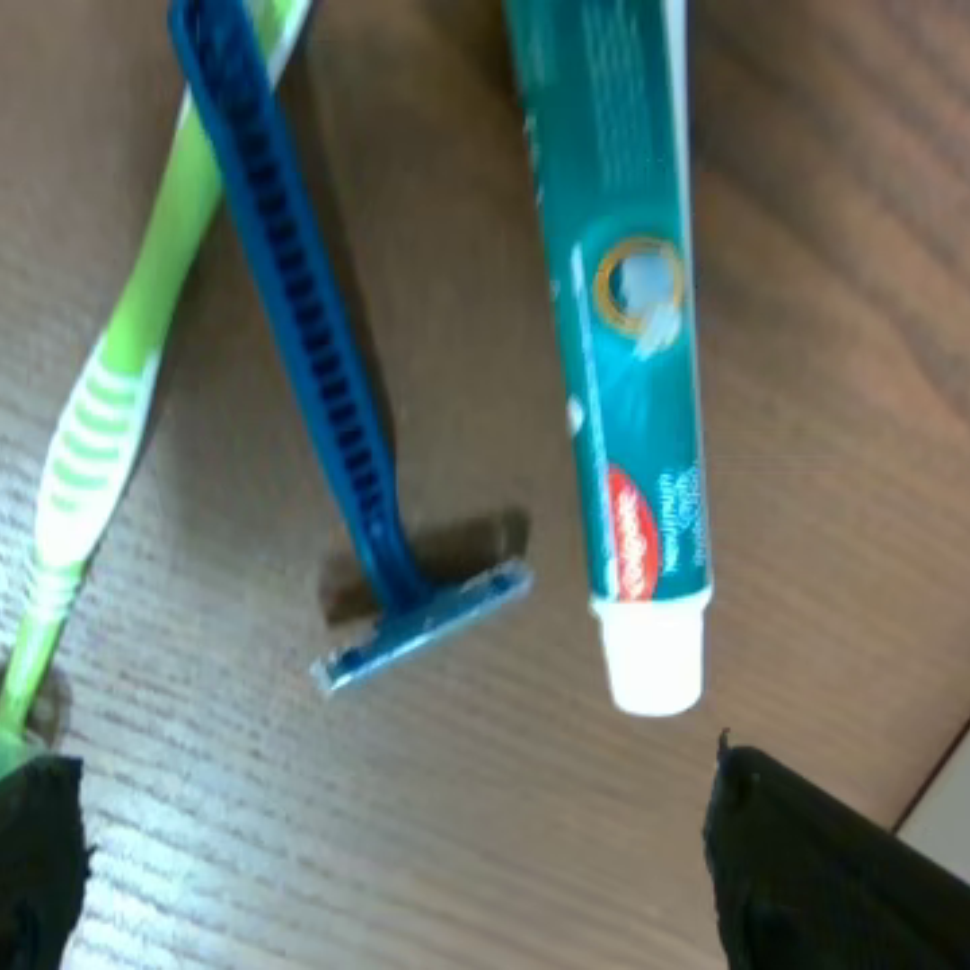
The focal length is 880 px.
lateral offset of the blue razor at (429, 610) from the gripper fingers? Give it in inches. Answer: Close to 0.4 inches to the right.
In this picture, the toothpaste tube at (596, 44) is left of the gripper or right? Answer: That's right.
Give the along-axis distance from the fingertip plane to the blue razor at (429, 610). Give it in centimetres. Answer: About 6.5 centimetres, forward only.
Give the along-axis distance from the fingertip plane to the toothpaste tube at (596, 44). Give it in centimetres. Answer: Around 8.4 centimetres forward.
